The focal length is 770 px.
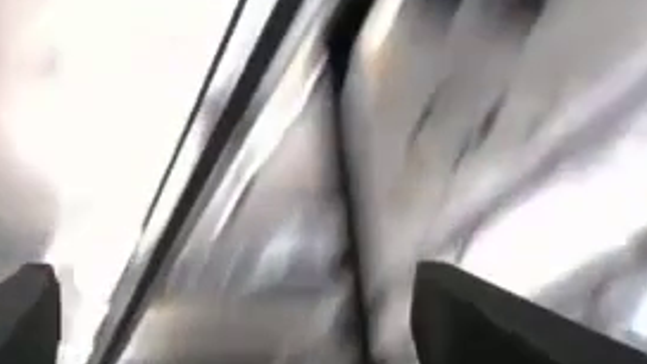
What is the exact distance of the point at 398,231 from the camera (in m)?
4.022

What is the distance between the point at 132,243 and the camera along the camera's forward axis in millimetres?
3832

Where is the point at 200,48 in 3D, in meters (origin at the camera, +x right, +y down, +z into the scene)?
(-0.440, -0.474, 2.705)

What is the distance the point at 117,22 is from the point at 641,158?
2.368 metres

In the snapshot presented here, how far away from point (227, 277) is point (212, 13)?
194.3 cm

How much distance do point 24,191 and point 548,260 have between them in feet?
8.900

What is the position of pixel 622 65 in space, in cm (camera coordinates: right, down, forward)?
(110.8, -44.7, 318.1)

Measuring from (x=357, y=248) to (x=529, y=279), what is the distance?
374.3cm

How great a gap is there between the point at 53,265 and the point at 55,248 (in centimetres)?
14.1

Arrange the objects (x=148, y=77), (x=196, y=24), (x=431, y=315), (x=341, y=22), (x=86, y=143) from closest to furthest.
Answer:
(x=431, y=315)
(x=341, y=22)
(x=196, y=24)
(x=148, y=77)
(x=86, y=143)

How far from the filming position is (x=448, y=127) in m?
3.371

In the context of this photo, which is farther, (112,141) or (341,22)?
(112,141)

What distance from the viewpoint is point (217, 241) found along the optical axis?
154.04 inches

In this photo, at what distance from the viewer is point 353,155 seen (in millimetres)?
1013

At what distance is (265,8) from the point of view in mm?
1875

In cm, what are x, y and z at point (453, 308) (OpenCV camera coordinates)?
(1.5, 1.6, 10.0)

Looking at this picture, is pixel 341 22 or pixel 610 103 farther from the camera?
pixel 610 103

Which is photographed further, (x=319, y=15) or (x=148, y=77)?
(x=148, y=77)

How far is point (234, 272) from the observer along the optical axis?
13.503ft

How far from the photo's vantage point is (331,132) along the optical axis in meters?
1.026

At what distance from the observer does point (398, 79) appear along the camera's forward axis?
3103 millimetres

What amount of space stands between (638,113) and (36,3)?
7.767 feet

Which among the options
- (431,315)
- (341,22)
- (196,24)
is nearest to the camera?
(431,315)
